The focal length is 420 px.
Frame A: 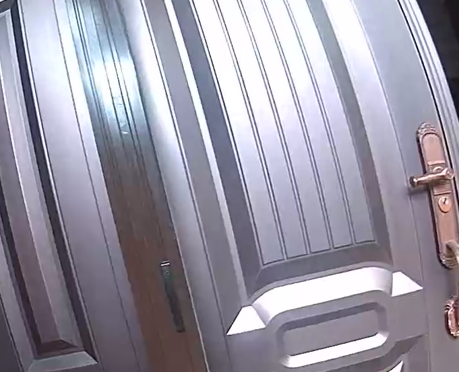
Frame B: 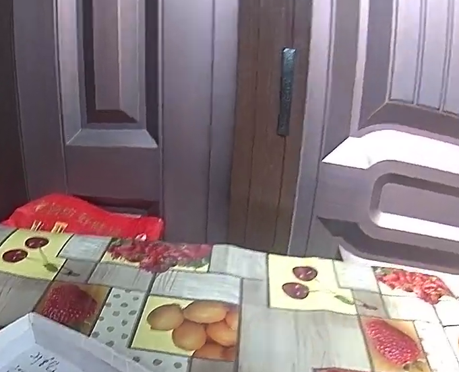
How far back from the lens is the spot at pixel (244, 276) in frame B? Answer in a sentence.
It's roughly 58.0cm from the lens.
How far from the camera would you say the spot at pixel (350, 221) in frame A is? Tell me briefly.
Close to 99.2cm.
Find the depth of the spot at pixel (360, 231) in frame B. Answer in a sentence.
It's about 86.9cm away.
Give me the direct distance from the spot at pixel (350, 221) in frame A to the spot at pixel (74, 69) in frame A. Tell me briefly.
Around 77.2cm.
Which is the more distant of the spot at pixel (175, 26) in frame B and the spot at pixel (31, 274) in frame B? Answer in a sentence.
I think the spot at pixel (175, 26) in frame B.
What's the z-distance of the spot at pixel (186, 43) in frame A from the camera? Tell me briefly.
Approximately 101.2cm.
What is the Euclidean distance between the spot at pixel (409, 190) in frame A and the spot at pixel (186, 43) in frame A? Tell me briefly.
Roughly 66.4cm.
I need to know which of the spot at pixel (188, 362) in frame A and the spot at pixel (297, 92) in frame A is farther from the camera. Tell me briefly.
Looks like the spot at pixel (297, 92) in frame A.
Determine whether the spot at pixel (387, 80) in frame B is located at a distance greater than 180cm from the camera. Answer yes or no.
no
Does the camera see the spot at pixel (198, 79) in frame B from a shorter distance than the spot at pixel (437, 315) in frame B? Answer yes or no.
no
